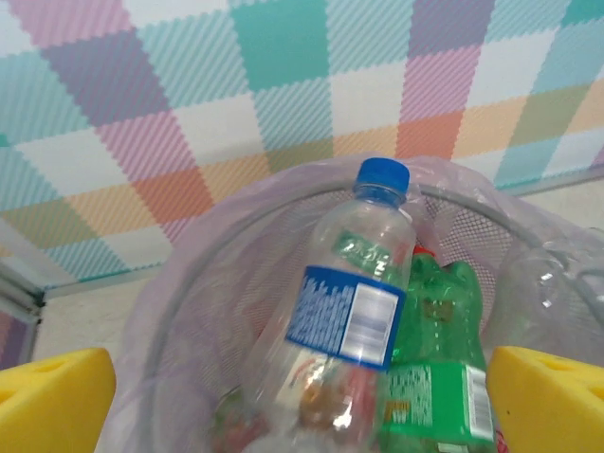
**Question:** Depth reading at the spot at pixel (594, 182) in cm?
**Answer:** 59.5

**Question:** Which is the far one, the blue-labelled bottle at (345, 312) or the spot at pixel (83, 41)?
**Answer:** spot at pixel (83, 41)

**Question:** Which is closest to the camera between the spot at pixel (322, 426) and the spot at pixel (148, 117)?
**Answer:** spot at pixel (322, 426)

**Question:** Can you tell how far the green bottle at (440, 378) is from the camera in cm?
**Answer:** 18.8

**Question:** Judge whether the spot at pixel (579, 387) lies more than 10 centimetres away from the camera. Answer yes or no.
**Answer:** no

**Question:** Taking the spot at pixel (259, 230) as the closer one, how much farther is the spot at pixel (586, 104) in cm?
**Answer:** 23.6

